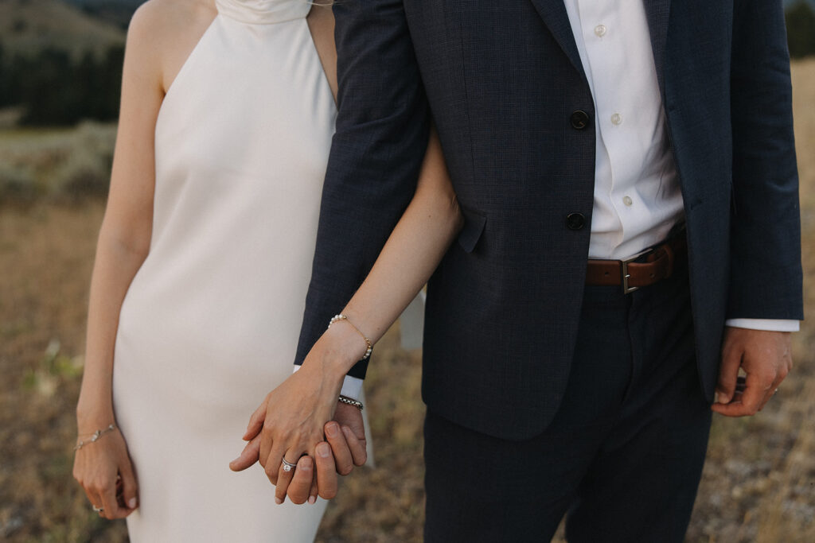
<question>Can I get the width of the brown leather belt at column 640, row 266? Answer in m.</question>
<answer>0.04</answer>
<question>The brown leather belt at column 640, row 266 from the white shirt cuff at column 766, row 324, distance? Answer in m.</question>
<answer>0.20</answer>
